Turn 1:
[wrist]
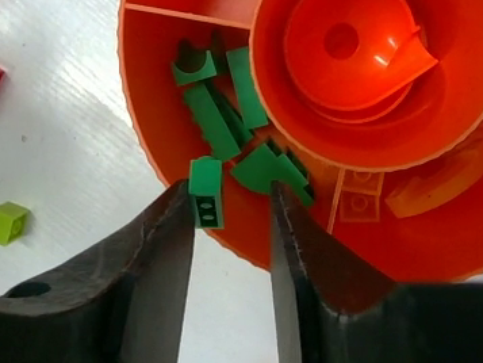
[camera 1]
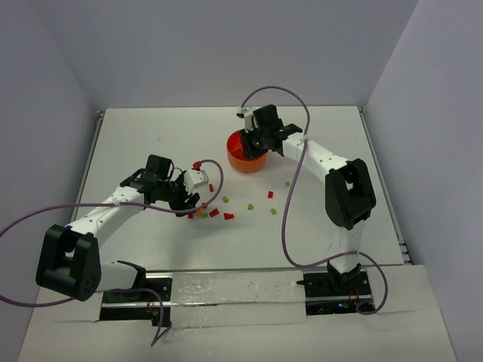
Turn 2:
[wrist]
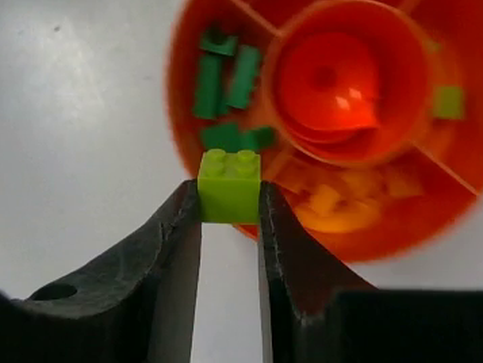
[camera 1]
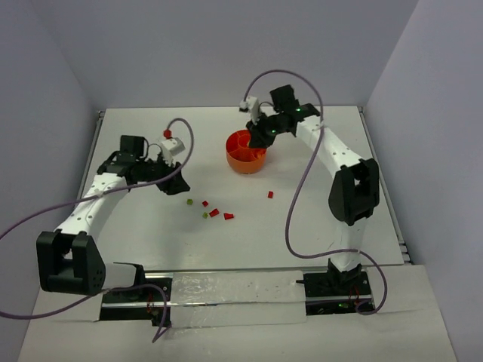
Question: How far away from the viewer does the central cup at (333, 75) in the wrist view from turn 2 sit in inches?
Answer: 10.0 inches from the camera.

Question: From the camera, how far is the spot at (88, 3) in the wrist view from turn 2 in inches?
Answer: 12.2 inches, roughly.

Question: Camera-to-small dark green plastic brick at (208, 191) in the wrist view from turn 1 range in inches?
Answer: Roughly 5.5 inches from the viewpoint.

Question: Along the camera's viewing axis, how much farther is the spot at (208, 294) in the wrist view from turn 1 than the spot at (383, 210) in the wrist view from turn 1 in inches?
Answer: It's 2.5 inches farther away.

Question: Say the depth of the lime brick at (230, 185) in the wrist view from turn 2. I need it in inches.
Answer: Its depth is about 5.6 inches.

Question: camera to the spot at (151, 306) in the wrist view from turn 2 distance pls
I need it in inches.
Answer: The depth is 2.8 inches.

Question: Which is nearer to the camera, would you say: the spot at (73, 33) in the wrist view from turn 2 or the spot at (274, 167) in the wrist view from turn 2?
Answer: The spot at (274, 167) in the wrist view from turn 2 is nearer.

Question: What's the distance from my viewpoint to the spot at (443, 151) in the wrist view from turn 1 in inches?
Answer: Estimated at 5.0 inches.

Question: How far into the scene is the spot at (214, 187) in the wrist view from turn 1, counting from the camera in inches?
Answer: Approximately 5.5 inches.

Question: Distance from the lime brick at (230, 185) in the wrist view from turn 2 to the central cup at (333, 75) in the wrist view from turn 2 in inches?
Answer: Approximately 5.2 inches.

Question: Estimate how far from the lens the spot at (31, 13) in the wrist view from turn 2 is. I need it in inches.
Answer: About 12.4 inches from the camera.

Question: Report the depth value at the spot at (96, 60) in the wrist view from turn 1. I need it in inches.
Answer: It's about 10.1 inches away.

